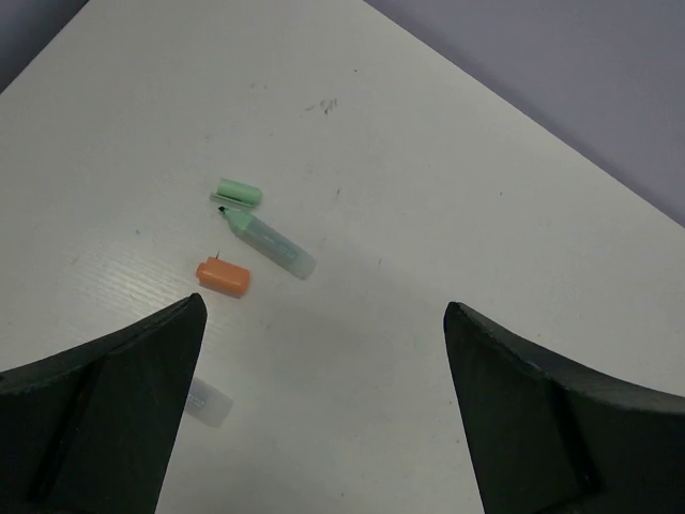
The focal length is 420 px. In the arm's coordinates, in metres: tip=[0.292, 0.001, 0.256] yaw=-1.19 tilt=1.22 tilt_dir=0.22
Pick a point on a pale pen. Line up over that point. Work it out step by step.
Pale pen: at (209, 403)
Where the gripper would land: (225, 358)
Error right in the image ≈ -0.010 m
Error up in the image ≈ -0.037 m
Image right, in the arm's axes = (cos(yaw), sin(yaw)) = (cos(-1.19), sin(-1.19)) = (0.372, -0.928)
Image up, in the arm's axes = (-sin(yaw), cos(yaw)) = (0.928, 0.372)
Move = error right × image right + error up × image up = -0.010 × (0.372, -0.928) + (-0.037) × (0.928, 0.372) = (-0.038, -0.004) m
New position = tip + move = (0.292, 0.001) + (-0.038, -0.004) = (0.254, -0.003) m
Distance to move = √((-0.038)² + (-0.004)²) = 0.038 m
Lined up already (within 0.02 m)? 0.038 ≥ 0.02, so no
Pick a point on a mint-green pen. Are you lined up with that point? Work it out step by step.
Mint-green pen: at (268, 241)
Where the gripper would land: (225, 358)
Error right in the image ≈ 0.029 m
Error up in the image ≈ 0.109 m
Image right, in the arm's axes = (cos(yaw), sin(yaw)) = (cos(-1.19), sin(-1.19)) = (0.372, -0.928)
Image up, in the arm's axes = (-sin(yaw), cos(yaw)) = (0.928, 0.372)
Move = error right × image right + error up × image up = 0.029 × (0.372, -0.928) + 0.109 × (0.928, 0.372) = (0.112, 0.014) m
New position = tip + move = (0.292, 0.001) + (0.112, 0.014) = (0.404, 0.015) m
Distance to move = √(0.112² + 0.014²) = 0.113 m
Lined up (within 0.02 m)? 0.113 ≥ 0.02, so no
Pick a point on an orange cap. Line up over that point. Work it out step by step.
Orange cap: at (223, 276)
Where the gripper would land: (225, 358)
Error right in the image ≈ -0.011 m
Error up in the image ≈ 0.068 m
Image right, in the arm's axes = (cos(yaw), sin(yaw)) = (cos(-1.19), sin(-1.19)) = (0.372, -0.928)
Image up, in the arm's axes = (-sin(yaw), cos(yaw)) = (0.928, 0.372)
Move = error right × image right + error up × image up = -0.011 × (0.372, -0.928) + 0.068 × (0.928, 0.372) = (0.059, 0.036) m
New position = tip + move = (0.292, 0.001) + (0.059, 0.036) = (0.351, 0.037) m
Distance to move = √(0.059² + 0.036²) = 0.069 m
Lined up already (within 0.02 m)? 0.069 ≥ 0.02, so no
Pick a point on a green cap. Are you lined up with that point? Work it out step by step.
Green cap: at (238, 192)
Where the gripper would land: (225, 358)
Error right in the image ≈ -0.006 m (measured parallel to the ground, though from here the point appears right of the landing spot)
Error up in the image ≈ 0.148 m
Image right, in the arm's axes = (cos(yaw), sin(yaw)) = (cos(-1.19), sin(-1.19)) = (0.372, -0.928)
Image up, in the arm's axes = (-sin(yaw), cos(yaw)) = (0.928, 0.372)
Move = error right × image right + error up × image up = -0.006 × (0.372, -0.928) + 0.148 × (0.928, 0.372) = (0.135, 0.061) m
New position = tip + move = (0.292, 0.001) + (0.135, 0.061) = (0.427, 0.062) m
Distance to move = √(0.135² + 0.061²) = 0.148 m
Lined up (within 0.02 m)? 0.148 ≥ 0.02, so no
